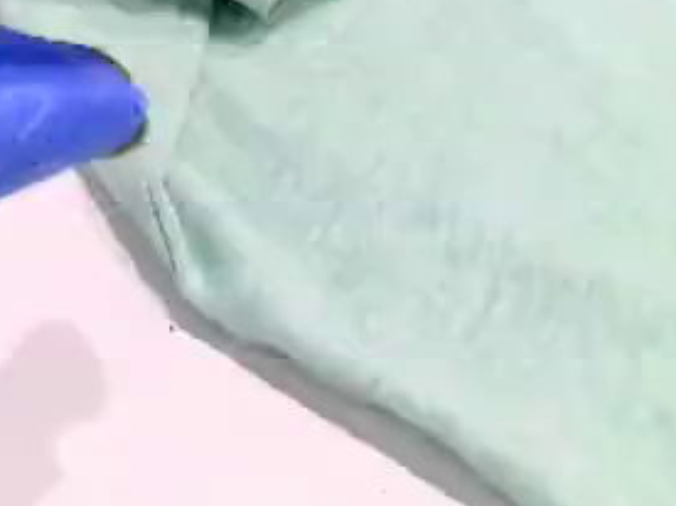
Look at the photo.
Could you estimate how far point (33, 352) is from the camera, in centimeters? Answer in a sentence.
In camera coordinates, point (33, 352) has a depth of 15.4 cm.

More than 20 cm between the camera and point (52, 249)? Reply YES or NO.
NO.

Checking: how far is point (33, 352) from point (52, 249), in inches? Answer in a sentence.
From point (33, 352) to point (52, 249) it is 0.8 in.

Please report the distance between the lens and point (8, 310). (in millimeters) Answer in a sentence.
From the lens, point (8, 310) is about 159 mm away.

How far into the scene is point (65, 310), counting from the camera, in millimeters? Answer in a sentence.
The range from the camera to point (65, 310) is 159 mm.

